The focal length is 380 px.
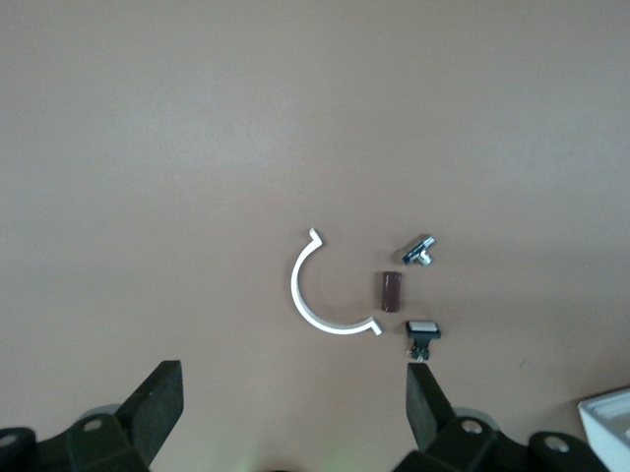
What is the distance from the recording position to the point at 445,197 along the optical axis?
1.948 feet

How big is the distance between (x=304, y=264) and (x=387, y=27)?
38.2 centimetres

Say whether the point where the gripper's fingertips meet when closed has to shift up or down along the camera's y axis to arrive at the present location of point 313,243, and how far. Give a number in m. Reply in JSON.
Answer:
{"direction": "up", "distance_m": 0.057}

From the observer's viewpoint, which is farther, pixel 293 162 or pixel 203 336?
pixel 203 336

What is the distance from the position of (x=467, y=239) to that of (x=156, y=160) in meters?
0.512

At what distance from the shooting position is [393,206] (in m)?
0.600

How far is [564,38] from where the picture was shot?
1.810 ft

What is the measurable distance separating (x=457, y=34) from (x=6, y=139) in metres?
0.731

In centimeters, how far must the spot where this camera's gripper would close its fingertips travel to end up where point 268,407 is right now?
55.2

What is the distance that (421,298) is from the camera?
618mm

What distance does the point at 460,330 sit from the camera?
62.2 centimetres

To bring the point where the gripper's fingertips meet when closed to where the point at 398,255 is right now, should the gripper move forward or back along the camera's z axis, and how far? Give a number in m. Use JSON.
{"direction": "forward", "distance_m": 0.446}

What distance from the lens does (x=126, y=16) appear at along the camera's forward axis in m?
0.582

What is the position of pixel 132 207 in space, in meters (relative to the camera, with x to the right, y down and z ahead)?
(-0.305, -0.053, 0.624)

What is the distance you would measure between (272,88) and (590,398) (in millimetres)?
720

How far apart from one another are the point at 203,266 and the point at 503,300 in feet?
1.614

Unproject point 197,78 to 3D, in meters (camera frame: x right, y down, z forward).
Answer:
(-0.188, -0.252, 0.589)

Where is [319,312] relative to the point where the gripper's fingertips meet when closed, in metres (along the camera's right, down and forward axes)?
(0.012, 0.057, 0.467)

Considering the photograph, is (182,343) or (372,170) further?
(182,343)

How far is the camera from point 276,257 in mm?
622

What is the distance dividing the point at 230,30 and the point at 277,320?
18.14 inches

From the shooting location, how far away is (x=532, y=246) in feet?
1.958

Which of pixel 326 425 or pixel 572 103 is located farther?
pixel 326 425

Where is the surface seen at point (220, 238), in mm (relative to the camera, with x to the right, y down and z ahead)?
(-159, -3, 623)

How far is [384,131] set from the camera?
1.919 feet
